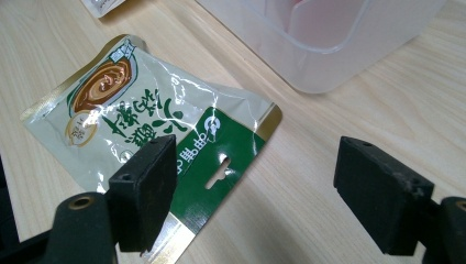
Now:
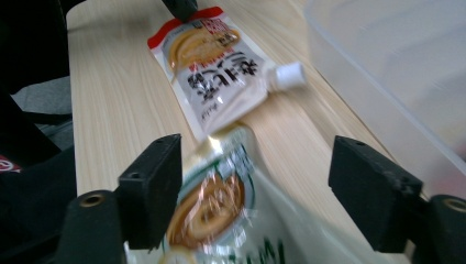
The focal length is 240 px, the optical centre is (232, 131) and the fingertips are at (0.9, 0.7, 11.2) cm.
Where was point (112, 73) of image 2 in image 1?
[18, 22]
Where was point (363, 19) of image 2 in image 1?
out of view
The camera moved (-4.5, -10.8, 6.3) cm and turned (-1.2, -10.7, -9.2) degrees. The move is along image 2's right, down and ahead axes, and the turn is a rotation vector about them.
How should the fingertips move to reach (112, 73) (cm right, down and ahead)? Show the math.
In image 1: (18, 22)
Lens distortion: small
Corrected for the turn = (18, 22) rotated by (1.2, 10.7, 9.2) degrees = (103, 4)
Disparity in y = 4 - 73 = -69 px
Pixels from centre = 4 - 131 = -127 px
Depth = (focal length * move down - pixels from centre * move ahead) / disparity = (240 * (-10.8) - (-127) * 6.3) / (-69) = (-2592 - (-800.1)) / (-69) = -1791.9 / (-69) = 26.0 cm
Right of the camera ~ -13.2 cm
Down from the camera ~ -6.4 cm
From the fingertips = (right, down, depth) - fingertips = (-13.2, -6.4, 26.0) - (0.9, 0.7, 11.2) = (-14.1, -7.1, 14.8) cm
Would the fingertips close on that exact spot? no
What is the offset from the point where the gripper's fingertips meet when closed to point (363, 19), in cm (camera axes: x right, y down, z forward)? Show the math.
In image 1: out of view, so can't triangulate
Estimated depth ~ 16.4 cm
Right of the camera ~ 9.0 cm
Down from the camera ~ -7.8 cm
From the fingertips = (right, down, depth) - fingertips = (9.0, -7.8, 16.4) - (0.9, 0.7, 11.2) = (8.1, -8.5, 5.2) cm
Would the fingertips close on that exact spot? no
